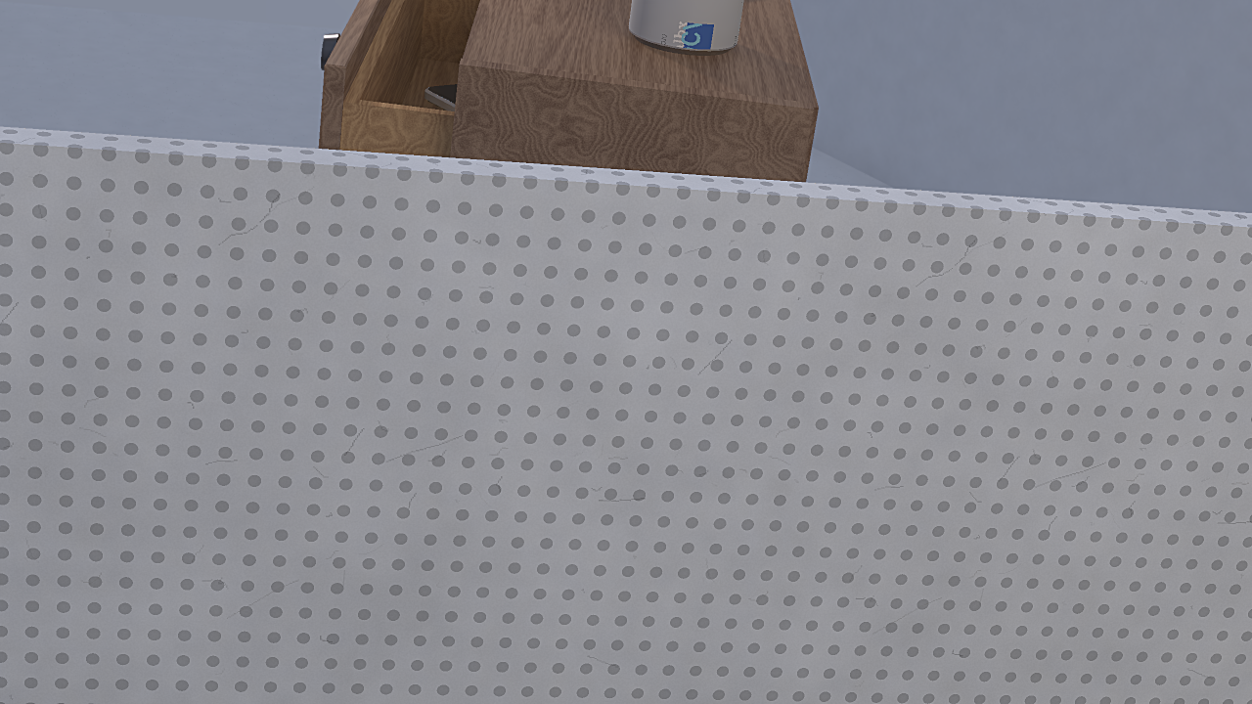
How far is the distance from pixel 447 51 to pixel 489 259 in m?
0.75

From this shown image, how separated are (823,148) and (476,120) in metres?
4.35

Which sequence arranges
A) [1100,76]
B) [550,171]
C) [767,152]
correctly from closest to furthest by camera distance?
[550,171] → [767,152] → [1100,76]

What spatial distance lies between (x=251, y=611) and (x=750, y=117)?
0.41 m

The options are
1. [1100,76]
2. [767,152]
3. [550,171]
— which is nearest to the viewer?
[550,171]

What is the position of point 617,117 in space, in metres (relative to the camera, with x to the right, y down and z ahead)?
(-0.005, -0.130, 1.156)

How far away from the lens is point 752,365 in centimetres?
92.4

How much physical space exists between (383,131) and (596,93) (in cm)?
12.6

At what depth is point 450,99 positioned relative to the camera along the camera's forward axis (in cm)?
148.6

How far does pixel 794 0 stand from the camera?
215.06 inches

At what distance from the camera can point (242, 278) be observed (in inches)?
34.17

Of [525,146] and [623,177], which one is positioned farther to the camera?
[525,146]

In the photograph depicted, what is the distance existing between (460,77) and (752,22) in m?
0.25

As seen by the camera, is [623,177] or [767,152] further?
[767,152]

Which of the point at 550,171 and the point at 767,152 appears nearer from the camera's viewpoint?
the point at 550,171

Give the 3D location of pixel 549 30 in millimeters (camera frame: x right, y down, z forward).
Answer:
(-46, -191, 1237)

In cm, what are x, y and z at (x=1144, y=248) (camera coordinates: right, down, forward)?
(23.2, -4.6, 93.3)

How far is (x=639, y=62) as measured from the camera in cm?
119.9

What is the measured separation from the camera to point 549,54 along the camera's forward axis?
1.19m

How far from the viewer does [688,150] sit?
3.816 feet

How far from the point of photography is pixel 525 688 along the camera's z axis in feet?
3.20

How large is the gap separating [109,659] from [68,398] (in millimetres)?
130

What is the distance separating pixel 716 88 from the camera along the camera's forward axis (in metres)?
1.17
